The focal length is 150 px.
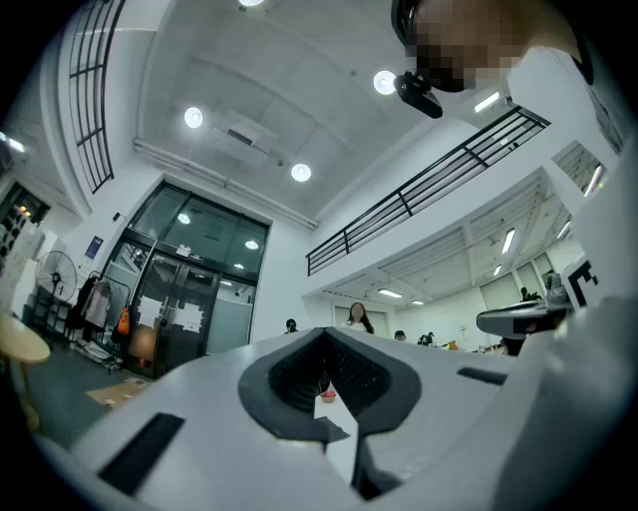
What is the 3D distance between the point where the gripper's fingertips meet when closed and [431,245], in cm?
312.3

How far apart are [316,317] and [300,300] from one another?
69.3 centimetres

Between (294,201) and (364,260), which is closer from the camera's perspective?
(364,260)

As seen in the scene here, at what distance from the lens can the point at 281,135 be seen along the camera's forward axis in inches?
145.00

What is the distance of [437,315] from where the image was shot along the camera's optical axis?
17.239 feet

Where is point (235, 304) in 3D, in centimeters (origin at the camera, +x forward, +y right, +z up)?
(319.9, -202.2, -123.4)

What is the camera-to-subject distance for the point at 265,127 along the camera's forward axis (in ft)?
11.228

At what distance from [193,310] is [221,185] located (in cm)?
335.8

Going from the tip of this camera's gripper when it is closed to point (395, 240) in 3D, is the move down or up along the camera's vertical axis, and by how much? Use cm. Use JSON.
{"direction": "up", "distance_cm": 27.4}

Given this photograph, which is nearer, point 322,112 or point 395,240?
point 395,240

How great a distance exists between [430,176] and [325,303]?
4.270m

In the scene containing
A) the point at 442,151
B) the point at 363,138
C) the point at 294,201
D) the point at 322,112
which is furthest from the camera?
the point at 294,201

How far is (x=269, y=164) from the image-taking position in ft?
14.244

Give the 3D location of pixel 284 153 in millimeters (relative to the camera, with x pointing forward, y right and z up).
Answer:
(4127, -1132, 3105)

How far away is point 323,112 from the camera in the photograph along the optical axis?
3.223 meters

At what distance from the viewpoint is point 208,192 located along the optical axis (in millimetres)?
3491

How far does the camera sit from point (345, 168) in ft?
15.077

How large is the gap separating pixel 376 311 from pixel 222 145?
7964mm

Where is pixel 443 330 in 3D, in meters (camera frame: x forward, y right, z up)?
(4.798, 5.024, -3.213)

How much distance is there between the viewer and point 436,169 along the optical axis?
2328 millimetres

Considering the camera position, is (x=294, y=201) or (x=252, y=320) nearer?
(x=252, y=320)

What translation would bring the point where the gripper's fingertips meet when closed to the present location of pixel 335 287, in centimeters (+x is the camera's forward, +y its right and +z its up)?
(423.7, 41.5, -97.5)

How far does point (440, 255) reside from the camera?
2.739 metres

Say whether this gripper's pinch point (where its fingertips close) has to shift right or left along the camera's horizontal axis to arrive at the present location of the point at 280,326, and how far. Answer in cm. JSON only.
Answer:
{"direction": "left", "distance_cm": 98.9}

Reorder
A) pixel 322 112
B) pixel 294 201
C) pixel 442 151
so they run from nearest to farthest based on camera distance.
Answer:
pixel 442 151 → pixel 322 112 → pixel 294 201

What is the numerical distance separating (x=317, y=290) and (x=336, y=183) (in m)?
3.549

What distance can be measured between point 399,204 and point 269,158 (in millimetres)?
4035
